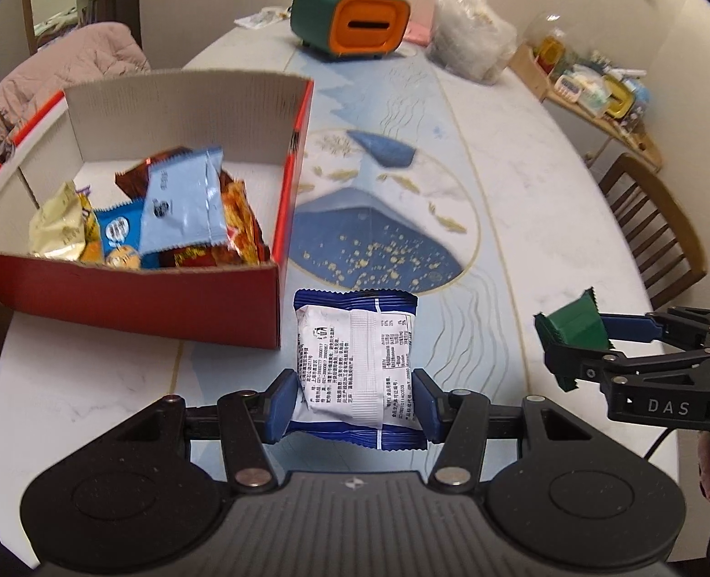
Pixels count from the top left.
Q: Depth to the red cardboard box @ [143, 297], please. A rough figure will do.
A: 16 cm.
Q: whether the surface at [241, 296] is farther from the viewer than the surface at [543, 417]
A: Yes.
Q: whats closer to the camera the surface at [393, 407] or the surface at [300, 255]
A: The surface at [393, 407].
Q: how far is the red cardboard box @ [143, 297] from the surface at [241, 296] in real life
A rough figure will do.
A: 6 cm.
Q: Please tell me the depth of the surface at [175, 192] as seen from the camera. A rough figure will do.
A: 19 cm.
Q: Figure out whether the surface at [354, 179] or the surface at [552, 166] is nearer the camera.
A: The surface at [354, 179].
